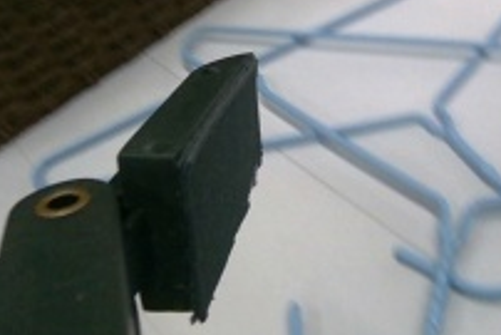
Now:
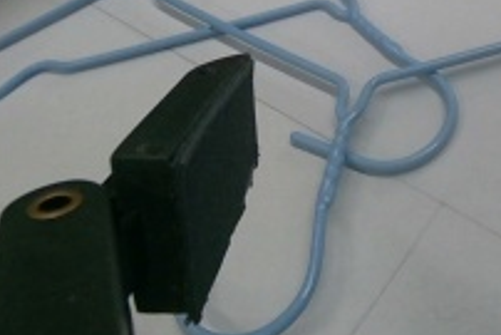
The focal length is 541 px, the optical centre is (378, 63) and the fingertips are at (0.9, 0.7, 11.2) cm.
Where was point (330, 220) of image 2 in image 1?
out of view
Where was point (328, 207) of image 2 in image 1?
[438, 332]
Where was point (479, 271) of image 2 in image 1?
out of view
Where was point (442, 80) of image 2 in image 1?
out of view
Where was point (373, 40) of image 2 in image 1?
[469, 162]
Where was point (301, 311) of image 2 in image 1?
out of view
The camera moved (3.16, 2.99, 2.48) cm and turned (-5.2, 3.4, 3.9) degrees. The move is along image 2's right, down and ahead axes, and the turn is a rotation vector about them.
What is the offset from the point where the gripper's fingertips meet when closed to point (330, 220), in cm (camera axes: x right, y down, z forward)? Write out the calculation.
In image 1: out of view, so can't triangulate
Depth by eye ≈ 18.2 cm
Right of the camera = (x - centre x) · depth / focal length = (330 - 378) · 18.2 / 541 = -1.6 cm
Down from the camera = (y - centre y) · depth / focal length = (220 - 63) · 18.2 / 541 = 5.3 cm
Offset = (right, down, depth) - fingertips = (-1.6, 5.3, 18.2) - (0.9, 0.7, 11.2) = (-2.5, 4.6, 7.0) cm
Between the fingers? no
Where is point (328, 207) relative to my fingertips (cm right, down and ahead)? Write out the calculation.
In image 1: (438, 332)
Lens distortion: small
Corrected for the turn = (438, 332) rotated by (5.2, -3.4, -3.9) degrees = (420, 269)
Shift in x = 420 - 328 = 92 px
Pixels from centre = 420 - 378 = 42 px
Depth = (focal length · move right - pixels from centre · move ahead) / shift = (541 · 3.16 - 42 · 2.48) / 92 = (1709.56 - 104.16) / 92 = 1605.4 / 92 = 17.4 cm
Right of the camera = (x - centre x) · depth / focal length = (328 - 378) · 17.4 / 541 = -1.6 cm
Down from the camera = (y - centre y) · depth / focal length = (207 - 63) · 17.4 / 541 = 4.6 cm
Offset = (right, down, depth) - fingertips = (-1.6, 4.6, 17.4) - (0.9, 0.7, 11.2) = (-2.5, 3.9, 6.2) cm
Between the fingers? no
